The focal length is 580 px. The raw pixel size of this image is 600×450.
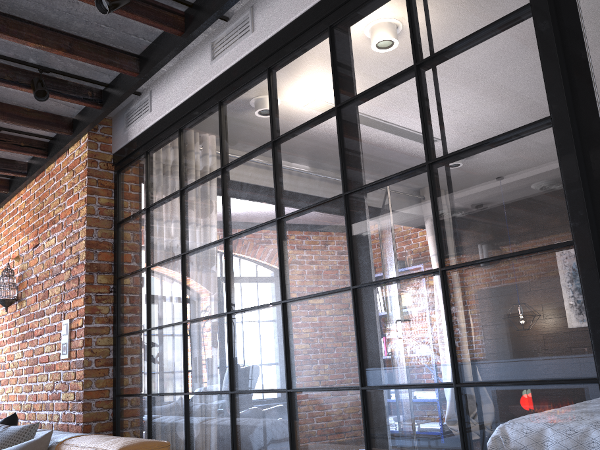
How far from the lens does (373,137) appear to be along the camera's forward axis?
2256 mm

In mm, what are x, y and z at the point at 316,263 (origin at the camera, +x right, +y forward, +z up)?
(69, 2428, -159)

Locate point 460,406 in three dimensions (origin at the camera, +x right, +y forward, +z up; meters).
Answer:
(0.51, 1.83, -0.57)

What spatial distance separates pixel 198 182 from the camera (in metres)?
3.23

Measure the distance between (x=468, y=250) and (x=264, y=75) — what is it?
1.46 meters

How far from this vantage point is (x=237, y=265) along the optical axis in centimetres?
286

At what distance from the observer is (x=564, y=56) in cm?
174

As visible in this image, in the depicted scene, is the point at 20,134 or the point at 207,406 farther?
the point at 20,134

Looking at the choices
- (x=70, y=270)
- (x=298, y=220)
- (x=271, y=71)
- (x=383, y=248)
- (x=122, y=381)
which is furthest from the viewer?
(x=70, y=270)

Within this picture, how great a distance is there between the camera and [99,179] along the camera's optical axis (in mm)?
4019

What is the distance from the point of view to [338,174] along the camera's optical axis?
2384 millimetres

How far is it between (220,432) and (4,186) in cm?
356

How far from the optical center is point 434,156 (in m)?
2.02

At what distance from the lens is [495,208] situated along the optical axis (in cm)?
182

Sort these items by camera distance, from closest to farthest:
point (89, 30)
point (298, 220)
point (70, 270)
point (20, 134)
point (298, 220) < point (89, 30) < point (70, 270) < point (20, 134)

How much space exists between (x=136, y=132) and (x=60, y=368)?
168 centimetres

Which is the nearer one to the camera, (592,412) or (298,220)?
(592,412)

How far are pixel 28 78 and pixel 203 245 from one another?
151 cm

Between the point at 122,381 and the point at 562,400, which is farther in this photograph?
the point at 122,381

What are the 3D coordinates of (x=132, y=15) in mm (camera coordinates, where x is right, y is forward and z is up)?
(-804, 2829, 1007)

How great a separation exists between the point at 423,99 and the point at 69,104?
2.74m

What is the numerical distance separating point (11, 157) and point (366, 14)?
11.7ft

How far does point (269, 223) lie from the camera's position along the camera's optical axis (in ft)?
8.86
